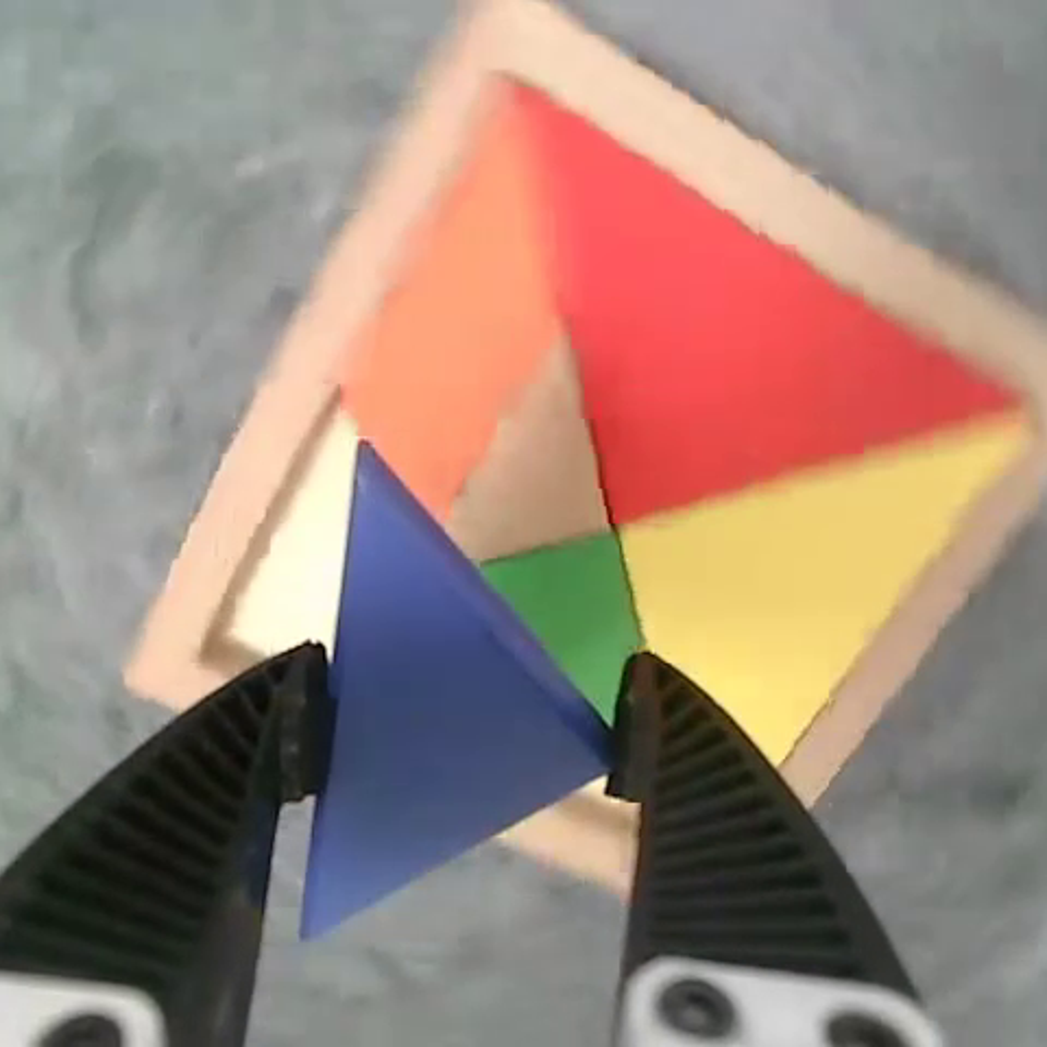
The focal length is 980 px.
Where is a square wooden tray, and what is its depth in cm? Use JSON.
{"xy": [923, 293], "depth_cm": 15.0}
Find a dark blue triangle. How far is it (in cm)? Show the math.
Location: (422, 701)
Edge pixels: (329, 689), (600, 721)
Size in pixels = √((600 - 329)² + (721 - 689)²) = 273 px
Physical size ≈ 3.3 cm
Depth = focal length · physical size / size in pixels = 980 · 3.3 / 273 = 11.8 cm
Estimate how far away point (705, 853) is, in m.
0.092
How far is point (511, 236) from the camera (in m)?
0.145
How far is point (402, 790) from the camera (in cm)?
12.1
